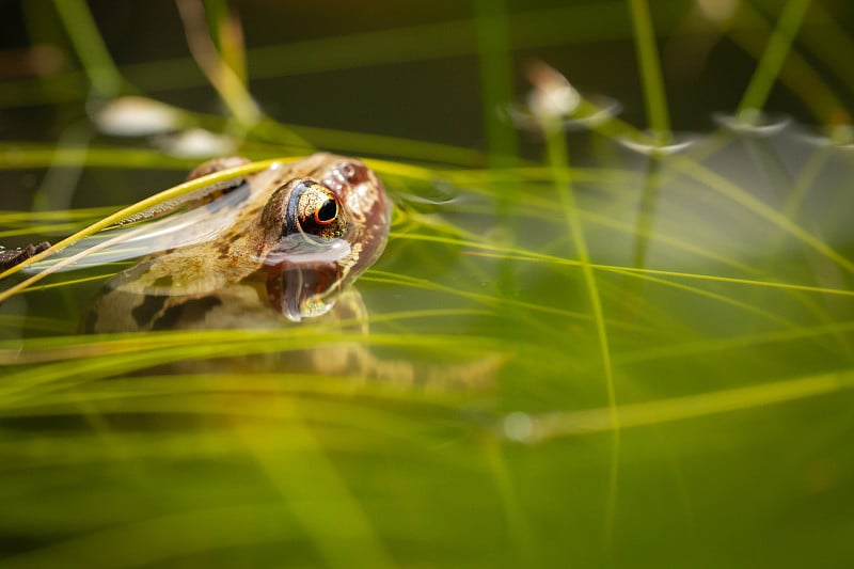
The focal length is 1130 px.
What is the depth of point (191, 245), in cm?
15.4
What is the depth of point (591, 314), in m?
0.148
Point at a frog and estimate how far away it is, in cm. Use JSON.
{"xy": [278, 274], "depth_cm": 15.2}
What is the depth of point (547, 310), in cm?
15.0
